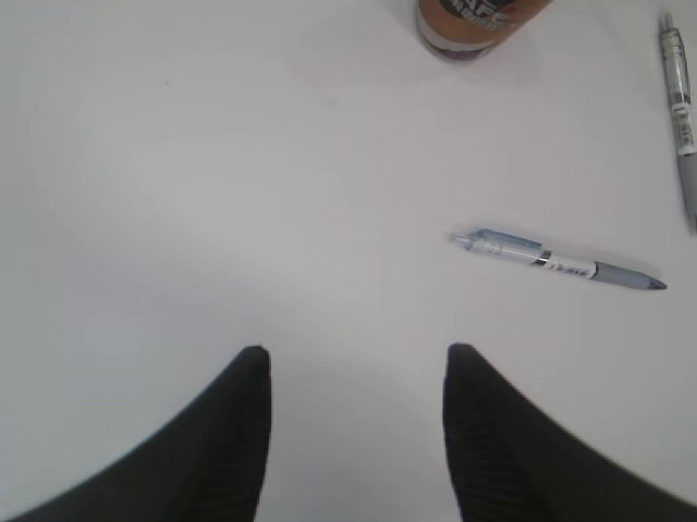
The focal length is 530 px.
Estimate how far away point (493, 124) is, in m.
0.320
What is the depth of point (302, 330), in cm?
29.2
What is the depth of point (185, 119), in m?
0.282
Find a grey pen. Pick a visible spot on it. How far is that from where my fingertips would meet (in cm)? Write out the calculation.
Where the fingertips would meet: at (358, 384), depth ≈ 12.0 cm
Grey pen: at (558, 259), depth ≈ 31.7 cm
Ahead = object depth - fingertip depth = 31.7 - 12.0 = 19.7 cm
Right of the fingertips ≈ 12.1 cm
Down from the fingertips ≈ -2.2 cm
Total distance = √(ahead² + right² + down²) = √(19.7² + 12.1² + (-2.2)²) = 23.2 cm
